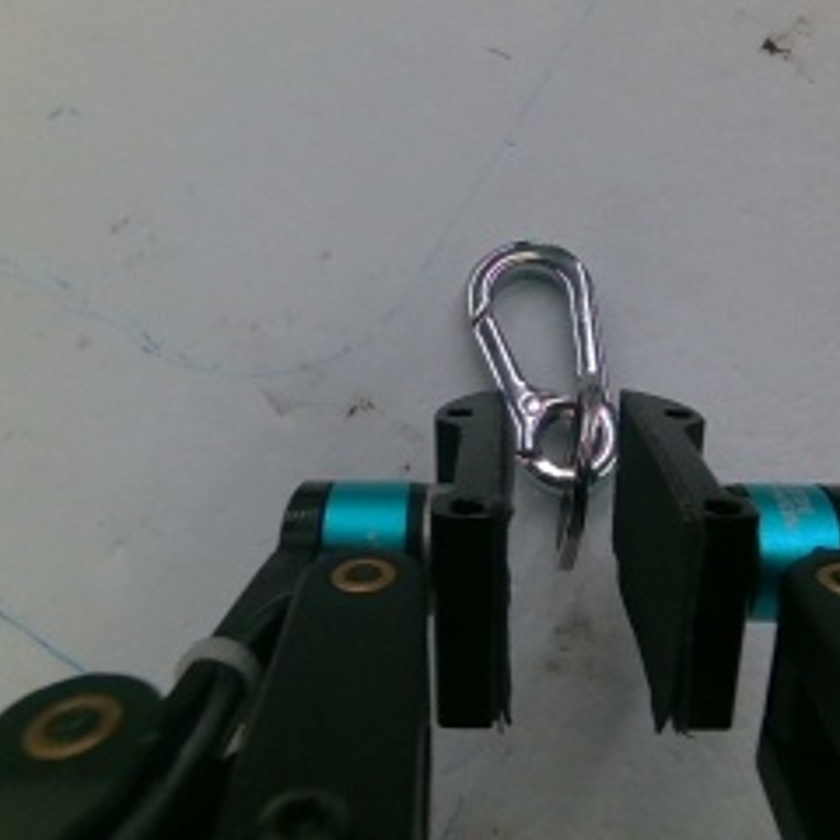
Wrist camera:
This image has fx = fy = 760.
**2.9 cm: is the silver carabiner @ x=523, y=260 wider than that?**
No.

